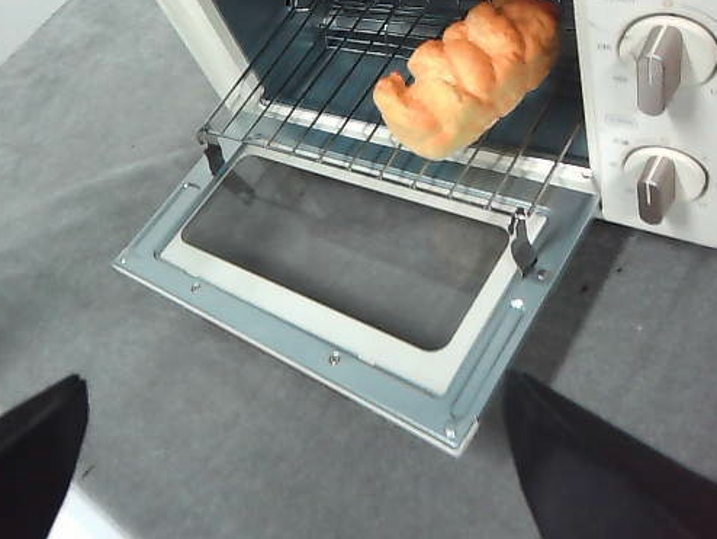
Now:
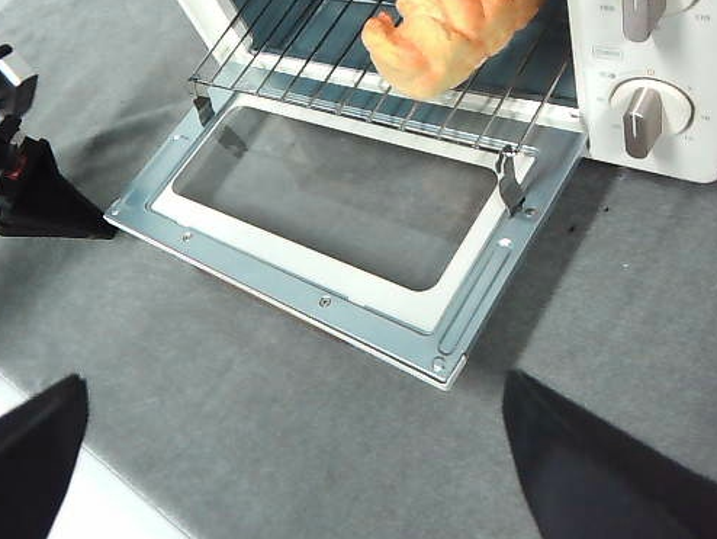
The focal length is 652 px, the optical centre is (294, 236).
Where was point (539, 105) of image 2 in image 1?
[551, 165]
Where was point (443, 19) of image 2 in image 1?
[454, 82]
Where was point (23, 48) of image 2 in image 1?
[36, 89]
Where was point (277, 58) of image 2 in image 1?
[290, 109]
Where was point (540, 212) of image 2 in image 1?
[553, 274]
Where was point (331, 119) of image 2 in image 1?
[342, 173]
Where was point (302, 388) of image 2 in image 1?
[310, 446]
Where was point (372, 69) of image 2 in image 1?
[384, 124]
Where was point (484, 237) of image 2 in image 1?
[496, 297]
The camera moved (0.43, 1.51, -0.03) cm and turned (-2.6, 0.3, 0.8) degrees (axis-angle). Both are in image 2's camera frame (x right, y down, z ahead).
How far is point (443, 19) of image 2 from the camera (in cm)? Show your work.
In image 1: (454, 82)
Lens distortion: small
Corrected for the turn = (454, 82) rotated by (2.6, -0.3, -0.8) degrees = (450, 48)
Disparity in y = 48 - 19 = 29 px
Pixels from centre = 48 - 236 = -188 px
Depth = (focal length * move down - pixels from centre * move ahead) / disparity = (652 * 1.51 - (-188) * (-0.03)) / 29 = (984.52 - 5.64) / 29 = 978.88 / 29 = 33.8 cm
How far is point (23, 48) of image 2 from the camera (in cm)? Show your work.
In image 1: (36, 89)
Lens distortion: small
Corrected for the turn = (36, 89) rotated by (2.6, -0.3, -0.8) degrees = (27, 61)
Disparity in y = 61 - 48 = 13 px
Pixels from centre = 61 - 236 = -175 px
Depth = (focal length * move down - pixels from centre * move ahead) / disparity = (652 * 1.51 - (-175) * (-0.03)) / 13 = (984.52 - 5.25) / 13 = 979.27 / 13 = 75.3 cm
